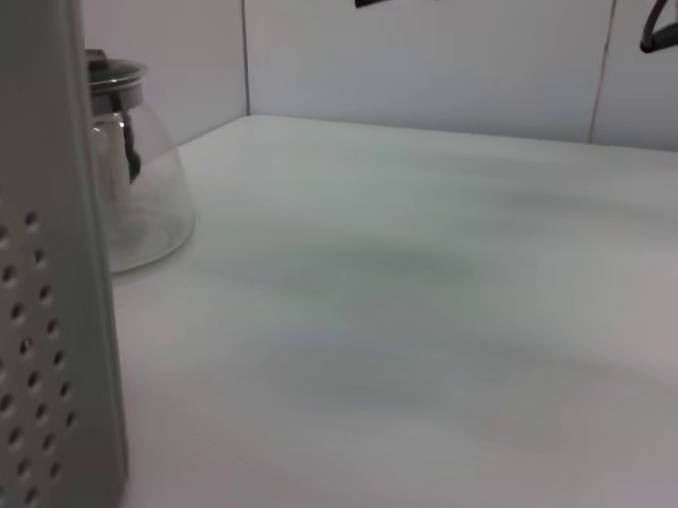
Q: What's the distance from my viewpoint to pixel (x=489, y=302)?
A) 0.373 m
B) 0.246 m
A: A)
Q: Pixel (x=176, y=26) closer than 0.3 m to the lens?
A) Yes
B) No
A: B)
Q: Is pixel (x=517, y=52) more in the foreground than pixel (x=143, y=215)?
A) No
B) Yes
A: A)
Q: What's the depth of pixel (x=299, y=292) in this frame?
A) 0.188 m
B) 0.775 m
C) 0.382 m
A: C)
